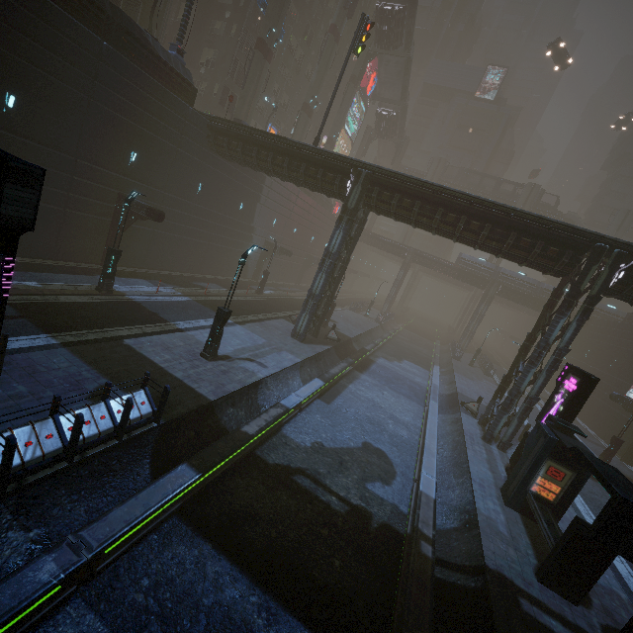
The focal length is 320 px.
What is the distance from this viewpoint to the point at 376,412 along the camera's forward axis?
18.9 metres

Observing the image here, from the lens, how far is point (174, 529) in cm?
788

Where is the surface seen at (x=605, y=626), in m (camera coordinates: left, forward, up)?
(-8.15, 8.91, -8.73)

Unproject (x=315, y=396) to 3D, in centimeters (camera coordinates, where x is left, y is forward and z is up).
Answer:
(8, 1734, -436)

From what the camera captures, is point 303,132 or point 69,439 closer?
point 69,439

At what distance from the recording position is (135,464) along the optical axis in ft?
28.3

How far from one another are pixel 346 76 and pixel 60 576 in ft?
243

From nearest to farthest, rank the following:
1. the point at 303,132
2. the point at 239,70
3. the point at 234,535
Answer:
1. the point at 234,535
2. the point at 239,70
3. the point at 303,132

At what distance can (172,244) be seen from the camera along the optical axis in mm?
25672

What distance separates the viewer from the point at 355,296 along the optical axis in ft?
216

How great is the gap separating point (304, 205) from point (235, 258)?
42.5ft

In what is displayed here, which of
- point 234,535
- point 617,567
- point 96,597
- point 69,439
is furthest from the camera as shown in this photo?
point 617,567

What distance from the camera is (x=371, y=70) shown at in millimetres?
61375

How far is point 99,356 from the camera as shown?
37.7ft

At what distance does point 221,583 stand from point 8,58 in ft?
70.0

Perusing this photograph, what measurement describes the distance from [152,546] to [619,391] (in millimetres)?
41760

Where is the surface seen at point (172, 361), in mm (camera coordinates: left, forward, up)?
(5982, 13156, -1871)

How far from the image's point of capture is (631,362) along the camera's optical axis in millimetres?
32219

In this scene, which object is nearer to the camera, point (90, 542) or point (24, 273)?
point (90, 542)

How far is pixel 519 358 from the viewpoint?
62.9 feet

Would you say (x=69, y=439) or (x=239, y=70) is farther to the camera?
(x=239, y=70)

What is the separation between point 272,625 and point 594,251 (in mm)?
20165

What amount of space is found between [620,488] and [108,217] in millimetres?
26751
